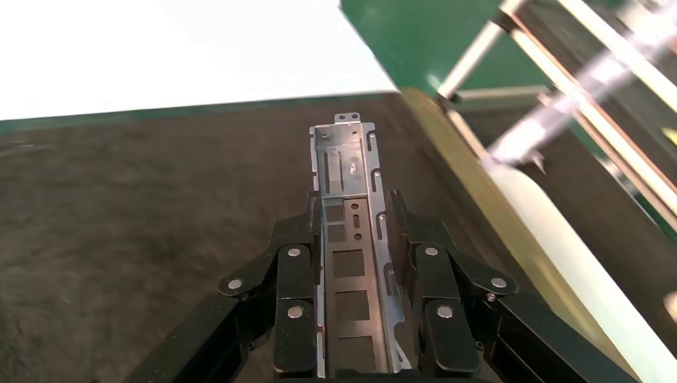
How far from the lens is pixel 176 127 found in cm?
28.5

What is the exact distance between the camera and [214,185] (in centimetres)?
27.3

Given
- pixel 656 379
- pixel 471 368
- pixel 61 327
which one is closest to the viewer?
pixel 471 368

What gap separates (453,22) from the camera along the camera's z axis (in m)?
1.230

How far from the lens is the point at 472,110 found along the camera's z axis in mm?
1081

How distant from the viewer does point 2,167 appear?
0.219 meters

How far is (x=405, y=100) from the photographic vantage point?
0.410m

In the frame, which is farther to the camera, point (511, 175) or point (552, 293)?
point (511, 175)

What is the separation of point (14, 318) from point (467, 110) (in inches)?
42.50

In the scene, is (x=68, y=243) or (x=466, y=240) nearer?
(x=68, y=243)

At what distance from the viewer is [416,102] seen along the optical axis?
41.7 cm

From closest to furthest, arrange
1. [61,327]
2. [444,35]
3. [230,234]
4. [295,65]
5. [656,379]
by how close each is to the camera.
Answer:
[61,327], [230,234], [656,379], [295,65], [444,35]

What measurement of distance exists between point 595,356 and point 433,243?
0.051m

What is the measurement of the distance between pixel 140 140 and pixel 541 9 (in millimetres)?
872

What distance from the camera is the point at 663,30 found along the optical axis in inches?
13.83

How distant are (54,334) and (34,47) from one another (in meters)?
0.307

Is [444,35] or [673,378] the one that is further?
[444,35]

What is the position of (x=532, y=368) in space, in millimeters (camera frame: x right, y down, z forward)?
(46, 42, 89)

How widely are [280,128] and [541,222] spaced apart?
0.311 m

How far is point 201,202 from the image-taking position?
26.1 centimetres

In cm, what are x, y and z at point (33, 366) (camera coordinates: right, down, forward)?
(-15.3, 8.8, 18.3)

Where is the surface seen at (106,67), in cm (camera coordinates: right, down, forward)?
(-23.9, -12.8, 38.5)

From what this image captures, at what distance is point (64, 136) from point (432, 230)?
9.80 inches
